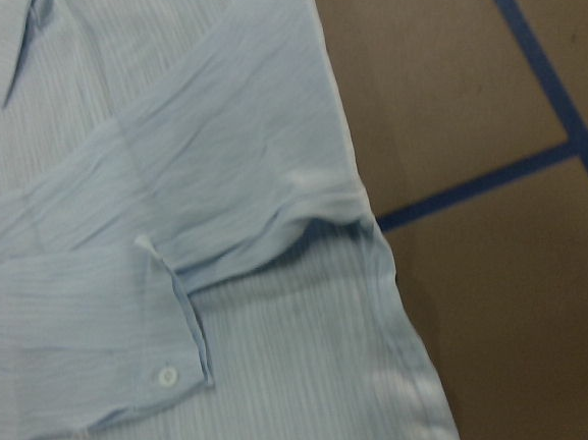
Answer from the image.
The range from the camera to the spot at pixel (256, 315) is 283 mm.
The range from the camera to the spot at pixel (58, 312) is 323 mm.
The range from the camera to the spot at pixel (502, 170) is 256 mm.
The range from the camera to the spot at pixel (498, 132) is 259 mm.
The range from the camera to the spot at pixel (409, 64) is 281 mm.
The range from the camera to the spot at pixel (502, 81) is 263 mm.
